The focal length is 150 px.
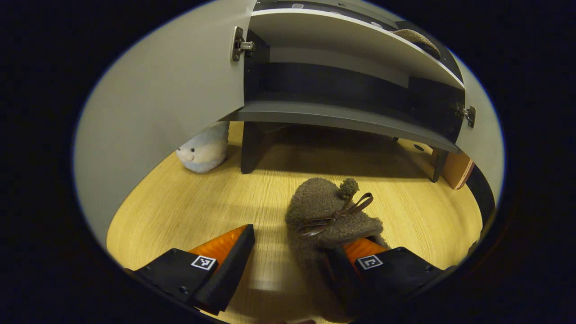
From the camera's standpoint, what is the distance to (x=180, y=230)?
15.0 cm

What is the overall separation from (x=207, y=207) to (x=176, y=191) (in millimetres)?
89

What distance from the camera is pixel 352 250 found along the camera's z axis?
0.09 meters

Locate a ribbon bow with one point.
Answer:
(335, 217)

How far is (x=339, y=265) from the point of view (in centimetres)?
7.3

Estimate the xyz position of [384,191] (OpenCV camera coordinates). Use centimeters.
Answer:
(19.1, 6.0, 23.3)

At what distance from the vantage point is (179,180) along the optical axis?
23.9 centimetres

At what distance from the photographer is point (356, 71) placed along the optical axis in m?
0.35

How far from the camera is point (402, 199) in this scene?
212mm

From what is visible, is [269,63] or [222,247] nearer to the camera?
[222,247]

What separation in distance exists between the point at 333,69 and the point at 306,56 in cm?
10.2

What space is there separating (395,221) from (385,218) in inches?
0.89

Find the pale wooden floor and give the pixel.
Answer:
(202,211)

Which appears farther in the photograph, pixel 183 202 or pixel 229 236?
pixel 183 202

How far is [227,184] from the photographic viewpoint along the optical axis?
0.24m

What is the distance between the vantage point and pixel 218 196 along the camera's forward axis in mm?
215

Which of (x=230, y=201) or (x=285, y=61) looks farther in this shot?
(x=285, y=61)

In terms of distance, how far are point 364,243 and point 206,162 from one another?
284 mm

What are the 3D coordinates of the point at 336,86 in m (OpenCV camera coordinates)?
(0.172, -0.307, 0.415)
